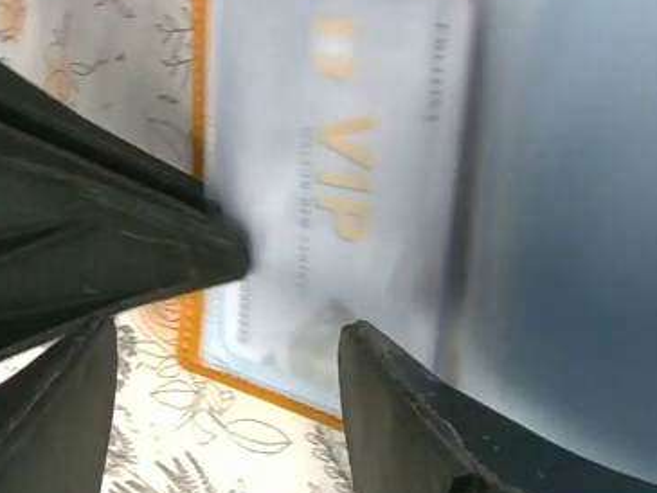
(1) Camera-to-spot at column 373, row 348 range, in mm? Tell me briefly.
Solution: 123 mm from the camera.
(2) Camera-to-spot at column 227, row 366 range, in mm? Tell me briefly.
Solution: 191 mm from the camera.
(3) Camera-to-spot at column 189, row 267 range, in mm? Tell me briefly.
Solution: 174 mm from the camera.
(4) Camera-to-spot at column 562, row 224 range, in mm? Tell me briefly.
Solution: 139 mm from the camera.
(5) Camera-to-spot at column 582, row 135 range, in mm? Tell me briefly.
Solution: 136 mm from the camera.
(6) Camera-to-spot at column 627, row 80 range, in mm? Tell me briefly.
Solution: 131 mm from the camera.
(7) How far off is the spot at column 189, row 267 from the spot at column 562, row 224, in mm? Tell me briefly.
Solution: About 80 mm.
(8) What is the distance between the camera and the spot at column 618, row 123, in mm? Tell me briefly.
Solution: 132 mm from the camera.
